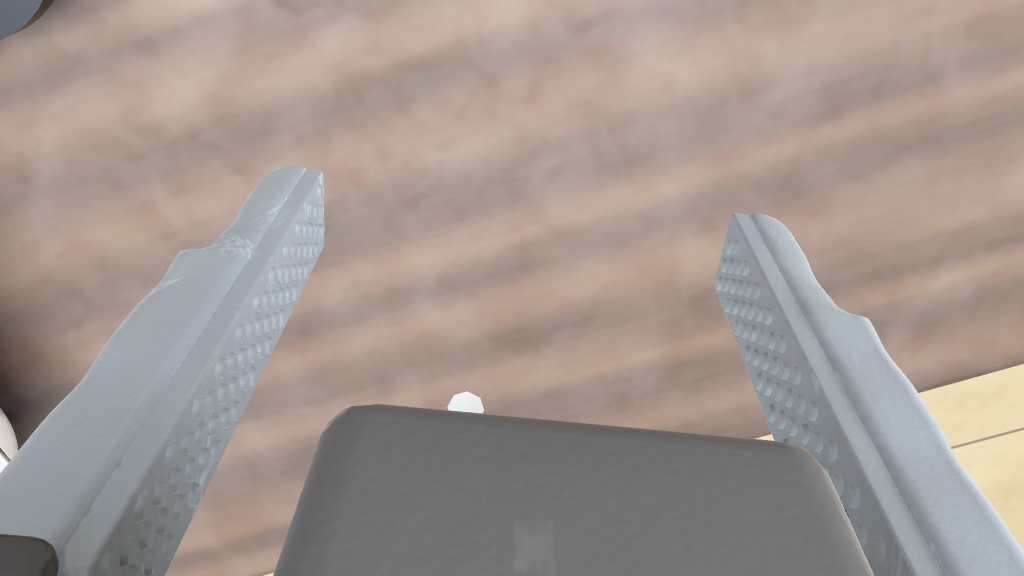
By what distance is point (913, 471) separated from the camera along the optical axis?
0.326 feet

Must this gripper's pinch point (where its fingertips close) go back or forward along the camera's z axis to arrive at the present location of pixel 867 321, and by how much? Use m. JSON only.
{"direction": "back", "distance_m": 0.037}

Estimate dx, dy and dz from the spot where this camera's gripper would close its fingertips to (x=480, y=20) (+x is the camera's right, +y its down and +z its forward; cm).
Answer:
(-1.6, -10.1, 18.0)

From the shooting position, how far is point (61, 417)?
0.093 metres

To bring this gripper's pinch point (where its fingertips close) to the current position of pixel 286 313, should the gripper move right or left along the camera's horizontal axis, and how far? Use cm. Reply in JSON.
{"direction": "left", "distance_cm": 4.1}

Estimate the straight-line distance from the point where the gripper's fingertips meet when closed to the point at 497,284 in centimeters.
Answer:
24.5

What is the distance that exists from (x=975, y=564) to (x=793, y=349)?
0.044 meters

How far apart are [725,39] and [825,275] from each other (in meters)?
0.134

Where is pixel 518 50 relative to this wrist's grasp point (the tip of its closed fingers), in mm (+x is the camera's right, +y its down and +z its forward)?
(0, -90, 187)

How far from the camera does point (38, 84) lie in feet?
1.170

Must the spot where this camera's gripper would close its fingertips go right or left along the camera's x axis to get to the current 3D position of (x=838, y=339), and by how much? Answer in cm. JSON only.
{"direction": "right", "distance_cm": 4.7}

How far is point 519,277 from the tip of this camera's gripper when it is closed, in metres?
0.243

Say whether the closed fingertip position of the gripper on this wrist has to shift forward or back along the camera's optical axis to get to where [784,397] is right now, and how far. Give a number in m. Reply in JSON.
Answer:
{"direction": "back", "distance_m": 0.043}

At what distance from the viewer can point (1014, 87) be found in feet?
1.211

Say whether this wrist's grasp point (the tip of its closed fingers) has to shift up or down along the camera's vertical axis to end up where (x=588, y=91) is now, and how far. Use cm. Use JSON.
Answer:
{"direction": "up", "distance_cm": 7.5}

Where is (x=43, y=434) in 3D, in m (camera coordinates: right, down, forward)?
(-0.051, 0.016, 0.090)

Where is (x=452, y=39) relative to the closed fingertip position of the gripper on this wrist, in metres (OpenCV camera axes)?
(-0.028, -0.094, 0.184)

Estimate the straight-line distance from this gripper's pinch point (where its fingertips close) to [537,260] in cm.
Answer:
23.8

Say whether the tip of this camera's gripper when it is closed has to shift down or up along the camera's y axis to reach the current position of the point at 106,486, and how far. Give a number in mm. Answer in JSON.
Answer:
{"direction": "down", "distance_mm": 33}

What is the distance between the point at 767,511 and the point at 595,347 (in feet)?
1.276
